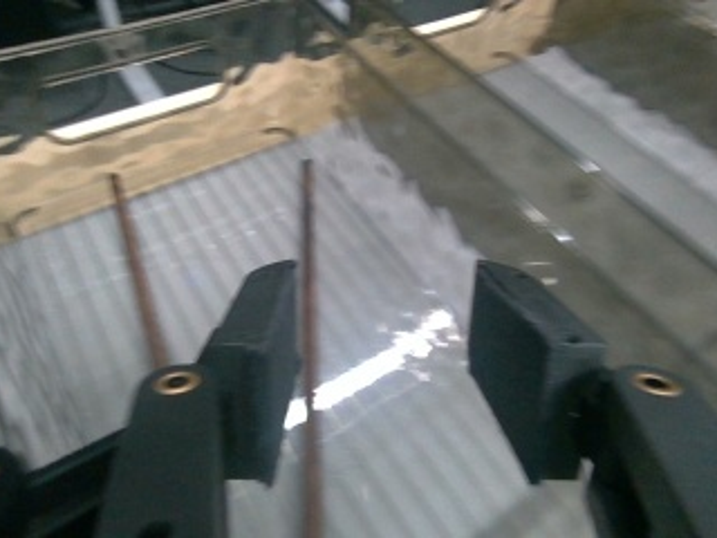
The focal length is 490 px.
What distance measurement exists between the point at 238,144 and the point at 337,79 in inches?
2.58

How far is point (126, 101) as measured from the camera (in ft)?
0.701

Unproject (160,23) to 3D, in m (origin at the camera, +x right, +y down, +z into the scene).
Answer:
(-0.083, -0.102, 0.198)

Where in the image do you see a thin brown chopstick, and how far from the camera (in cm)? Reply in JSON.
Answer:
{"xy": [308, 236], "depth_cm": 23.3}

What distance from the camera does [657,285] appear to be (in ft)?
0.548

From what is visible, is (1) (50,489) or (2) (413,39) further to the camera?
(2) (413,39)

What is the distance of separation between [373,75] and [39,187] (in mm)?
159

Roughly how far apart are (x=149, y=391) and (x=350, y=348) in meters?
0.140

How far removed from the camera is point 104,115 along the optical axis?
0.214 metres

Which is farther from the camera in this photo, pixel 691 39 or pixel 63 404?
pixel 691 39

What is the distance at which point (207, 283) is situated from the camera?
0.212 metres

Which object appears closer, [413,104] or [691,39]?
[413,104]

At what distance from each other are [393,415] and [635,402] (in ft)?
0.426

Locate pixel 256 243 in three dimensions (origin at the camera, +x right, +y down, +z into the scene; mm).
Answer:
(-48, -12, 227)

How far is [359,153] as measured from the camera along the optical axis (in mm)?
227

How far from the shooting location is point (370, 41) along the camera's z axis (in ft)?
0.783

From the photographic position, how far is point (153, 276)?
0.690ft

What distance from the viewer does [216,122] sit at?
24.5cm
